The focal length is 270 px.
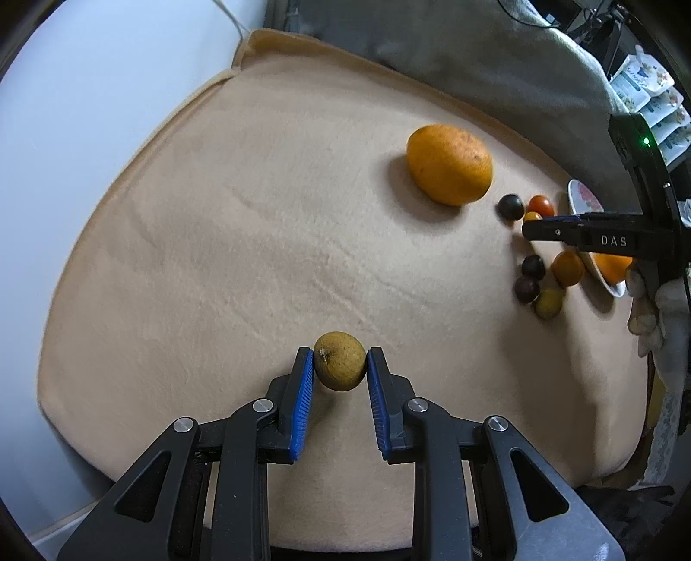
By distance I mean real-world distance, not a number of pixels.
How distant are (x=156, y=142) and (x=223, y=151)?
2.96 inches

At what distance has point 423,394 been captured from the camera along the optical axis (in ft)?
0.505

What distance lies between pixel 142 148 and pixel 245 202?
12.6cm

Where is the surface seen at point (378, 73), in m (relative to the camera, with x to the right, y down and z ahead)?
(0.051, -0.267, 0.248)

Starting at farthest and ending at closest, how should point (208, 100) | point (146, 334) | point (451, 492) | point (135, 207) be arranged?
point (208, 100) → point (135, 207) → point (146, 334) → point (451, 492)

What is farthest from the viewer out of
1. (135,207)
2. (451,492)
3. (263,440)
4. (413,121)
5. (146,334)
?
(413,121)

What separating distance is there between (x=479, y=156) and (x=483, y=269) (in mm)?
91

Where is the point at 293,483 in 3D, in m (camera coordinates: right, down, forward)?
(-0.026, 0.117, 0.124)

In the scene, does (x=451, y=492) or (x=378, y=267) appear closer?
(x=451, y=492)

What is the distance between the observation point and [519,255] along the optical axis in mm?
209

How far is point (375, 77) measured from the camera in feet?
0.815

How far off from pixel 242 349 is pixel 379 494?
0.418 ft

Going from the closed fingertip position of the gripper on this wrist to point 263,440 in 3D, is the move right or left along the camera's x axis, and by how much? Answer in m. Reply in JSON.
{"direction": "left", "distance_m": 0.021}

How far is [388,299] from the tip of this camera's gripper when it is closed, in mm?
57

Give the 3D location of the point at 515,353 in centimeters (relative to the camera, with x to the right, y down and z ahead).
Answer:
(14.6, 5.4, 17.6)

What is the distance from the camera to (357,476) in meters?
0.131

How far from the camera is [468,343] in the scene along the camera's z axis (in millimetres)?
171

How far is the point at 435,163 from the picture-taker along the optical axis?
17.5 centimetres

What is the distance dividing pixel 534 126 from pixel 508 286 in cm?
22.7

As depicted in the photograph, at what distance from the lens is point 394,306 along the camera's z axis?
16.9 centimetres

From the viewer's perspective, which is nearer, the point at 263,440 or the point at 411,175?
the point at 263,440

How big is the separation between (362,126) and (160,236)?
0.198 meters

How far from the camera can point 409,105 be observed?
243 mm

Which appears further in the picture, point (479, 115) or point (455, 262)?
point (479, 115)

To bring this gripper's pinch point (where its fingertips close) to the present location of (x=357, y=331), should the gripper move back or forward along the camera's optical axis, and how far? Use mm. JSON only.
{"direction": "forward", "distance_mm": 29}

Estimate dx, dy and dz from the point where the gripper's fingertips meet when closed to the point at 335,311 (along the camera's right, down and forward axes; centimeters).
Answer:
(-0.1, -2.0, 3.0)

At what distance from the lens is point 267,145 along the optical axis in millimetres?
191
